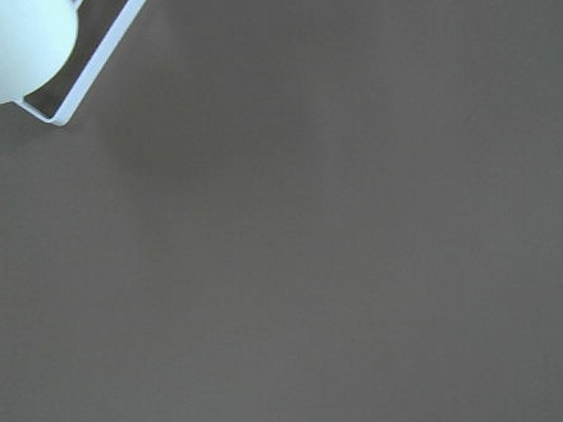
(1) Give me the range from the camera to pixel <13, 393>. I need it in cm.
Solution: about 37.2 cm
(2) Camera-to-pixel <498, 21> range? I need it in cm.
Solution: about 30.3 cm
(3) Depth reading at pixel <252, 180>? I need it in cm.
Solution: about 33.9 cm
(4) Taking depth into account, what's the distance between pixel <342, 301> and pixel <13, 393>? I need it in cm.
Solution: about 21.3 cm
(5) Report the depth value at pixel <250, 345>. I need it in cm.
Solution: about 34.0 cm
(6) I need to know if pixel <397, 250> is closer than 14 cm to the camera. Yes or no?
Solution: no
